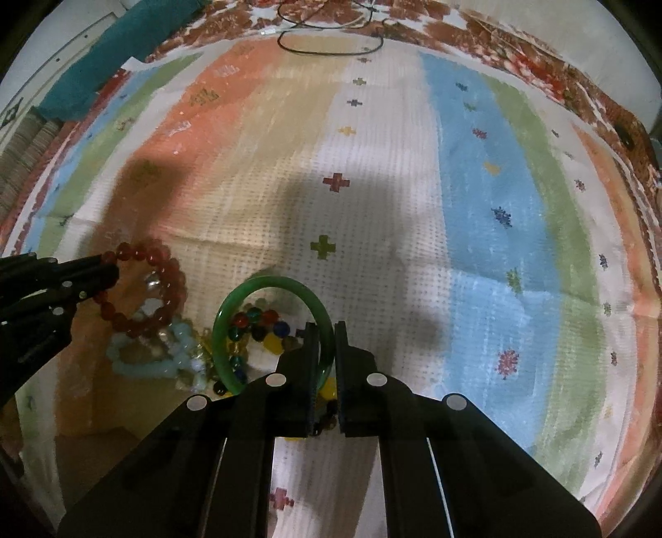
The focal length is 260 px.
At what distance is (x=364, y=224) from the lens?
0.170 m

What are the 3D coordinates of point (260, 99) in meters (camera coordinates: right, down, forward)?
(-0.076, -0.187, 0.225)

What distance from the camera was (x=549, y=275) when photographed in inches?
6.15

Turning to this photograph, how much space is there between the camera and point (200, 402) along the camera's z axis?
0.063 metres

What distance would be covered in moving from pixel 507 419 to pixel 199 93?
0.458 m

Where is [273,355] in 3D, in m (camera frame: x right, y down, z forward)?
(-0.034, 0.050, 0.144)

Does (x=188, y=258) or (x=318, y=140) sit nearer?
(x=188, y=258)

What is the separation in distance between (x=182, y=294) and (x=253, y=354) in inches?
2.65

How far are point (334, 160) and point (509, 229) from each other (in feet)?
0.508

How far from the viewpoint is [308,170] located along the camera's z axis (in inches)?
7.41

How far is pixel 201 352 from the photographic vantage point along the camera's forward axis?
142 millimetres

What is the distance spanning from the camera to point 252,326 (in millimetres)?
146

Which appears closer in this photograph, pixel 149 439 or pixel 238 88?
pixel 149 439

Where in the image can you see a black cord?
(331, 37)

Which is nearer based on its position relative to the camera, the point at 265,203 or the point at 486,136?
the point at 265,203

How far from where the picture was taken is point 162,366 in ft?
0.442

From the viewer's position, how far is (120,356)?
135 millimetres

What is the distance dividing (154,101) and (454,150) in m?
0.404

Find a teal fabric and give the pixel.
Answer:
(123, 45)
